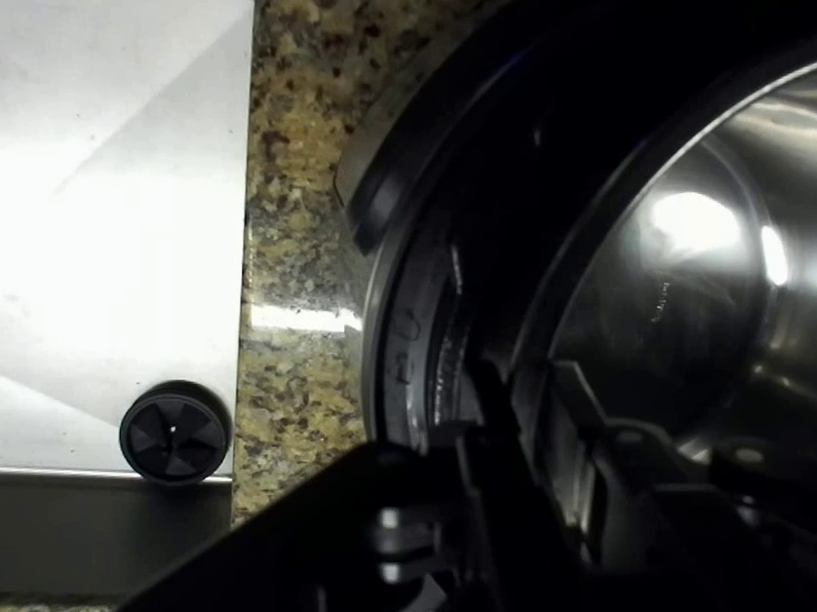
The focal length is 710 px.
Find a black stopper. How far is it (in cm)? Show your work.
Pixel: (175, 432)
Opposite edges: (175, 381), (175, 484)
Size in pixels = 484 - 381 = 103 px
Physical size ~ 8.3 cm
Depth = focal length * physical size / size in pixels = 710 * 8.3 / 103 = 57.2 cm
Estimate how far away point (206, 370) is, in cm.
56.7
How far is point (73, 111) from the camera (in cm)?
49.4
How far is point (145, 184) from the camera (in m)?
0.515
